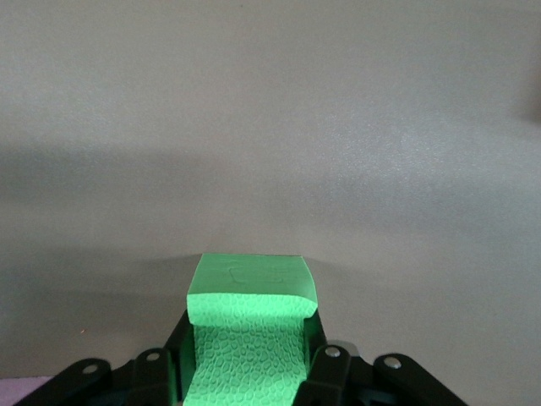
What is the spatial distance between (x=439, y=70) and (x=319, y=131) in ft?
0.270

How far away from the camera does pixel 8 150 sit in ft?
0.591

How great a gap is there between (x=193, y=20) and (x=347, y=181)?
0.415ft

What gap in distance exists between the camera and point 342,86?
192 millimetres

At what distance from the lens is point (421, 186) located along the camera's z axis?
0.203m

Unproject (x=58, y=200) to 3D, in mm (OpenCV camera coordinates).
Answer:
(-122, -3, 186)

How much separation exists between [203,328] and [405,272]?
0.136m

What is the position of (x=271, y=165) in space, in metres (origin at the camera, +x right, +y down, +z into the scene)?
(0.000, -0.023, 0.194)

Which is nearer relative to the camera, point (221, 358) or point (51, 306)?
point (221, 358)

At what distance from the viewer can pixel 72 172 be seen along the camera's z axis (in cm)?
18.5

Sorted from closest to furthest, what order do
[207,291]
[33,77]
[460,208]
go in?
[207,291] < [33,77] < [460,208]

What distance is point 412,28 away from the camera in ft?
0.626

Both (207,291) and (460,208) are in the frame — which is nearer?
(207,291)

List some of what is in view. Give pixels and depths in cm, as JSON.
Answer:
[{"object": "green block", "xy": [247, 339], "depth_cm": 13.8}]

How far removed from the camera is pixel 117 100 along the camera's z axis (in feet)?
0.597

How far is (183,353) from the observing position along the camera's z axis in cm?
12.4

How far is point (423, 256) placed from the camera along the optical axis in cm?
20.9

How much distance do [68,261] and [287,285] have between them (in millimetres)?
134
